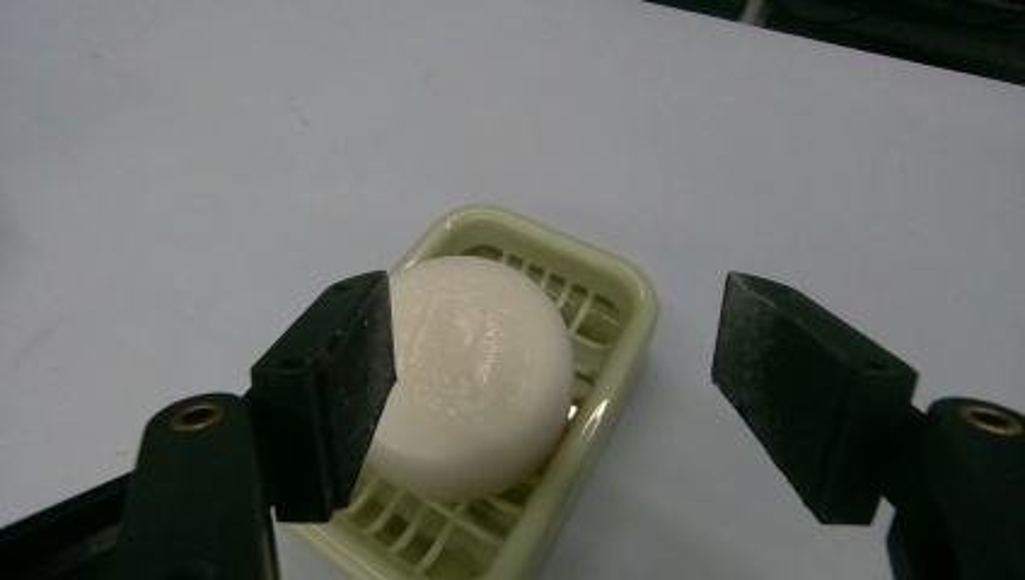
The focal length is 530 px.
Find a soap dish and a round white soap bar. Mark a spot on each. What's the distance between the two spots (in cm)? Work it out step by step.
Soap dish: pixel (400, 537), depth ≈ 14.5 cm
Round white soap bar: pixel (472, 426), depth ≈ 12.9 cm
Difference in the image plane ≈ 4.1 cm
Depth difference = 14.5 - 12.9 = 1.6 cm
Distance = √(difference in the image plane² + depth difference²) = √(4.1² + 1.6²) = 4.4 cm
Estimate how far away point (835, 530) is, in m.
0.158
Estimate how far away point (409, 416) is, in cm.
13.1
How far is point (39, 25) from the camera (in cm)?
34.1
